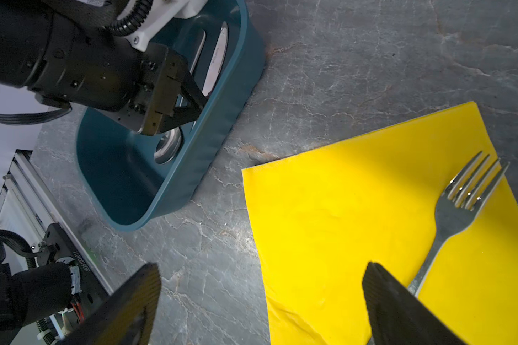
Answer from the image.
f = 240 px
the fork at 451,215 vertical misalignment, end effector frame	Down 0.036m
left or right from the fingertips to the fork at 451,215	Right
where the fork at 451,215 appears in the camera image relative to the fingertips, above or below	Above
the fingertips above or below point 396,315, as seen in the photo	Above
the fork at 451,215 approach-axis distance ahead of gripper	0.067m
